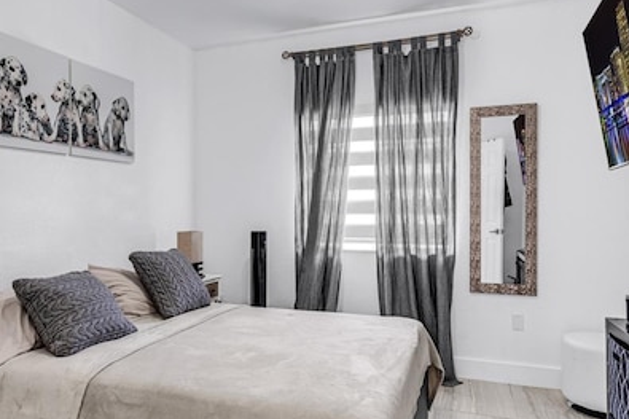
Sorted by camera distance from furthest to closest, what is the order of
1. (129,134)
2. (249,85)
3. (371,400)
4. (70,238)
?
1. (249,85)
2. (129,134)
3. (70,238)
4. (371,400)

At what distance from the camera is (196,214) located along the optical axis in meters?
4.60

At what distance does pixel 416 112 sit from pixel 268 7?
138 cm

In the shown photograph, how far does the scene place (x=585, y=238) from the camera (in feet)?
12.2

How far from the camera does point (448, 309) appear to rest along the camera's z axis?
12.5 feet

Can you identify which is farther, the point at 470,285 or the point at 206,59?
the point at 206,59

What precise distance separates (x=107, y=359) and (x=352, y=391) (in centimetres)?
105

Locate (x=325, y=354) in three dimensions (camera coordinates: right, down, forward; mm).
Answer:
(45, 660, 2249)

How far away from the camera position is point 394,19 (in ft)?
13.1

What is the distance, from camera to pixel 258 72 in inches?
175

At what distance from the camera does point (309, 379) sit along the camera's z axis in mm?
1891

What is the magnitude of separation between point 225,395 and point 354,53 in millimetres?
3118

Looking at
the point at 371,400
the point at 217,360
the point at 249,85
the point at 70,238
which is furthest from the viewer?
the point at 249,85

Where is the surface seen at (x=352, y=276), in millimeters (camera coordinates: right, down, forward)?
(308, 560, 4147)

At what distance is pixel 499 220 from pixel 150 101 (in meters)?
2.89

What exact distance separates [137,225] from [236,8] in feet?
5.95

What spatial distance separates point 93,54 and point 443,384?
11.3 feet

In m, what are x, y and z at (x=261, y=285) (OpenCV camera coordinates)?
(-0.46, 0.66, 4.21)

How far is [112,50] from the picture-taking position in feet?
11.6

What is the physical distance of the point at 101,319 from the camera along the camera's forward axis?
2343 millimetres

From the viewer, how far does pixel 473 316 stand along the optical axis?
389cm

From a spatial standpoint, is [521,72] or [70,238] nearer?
[70,238]
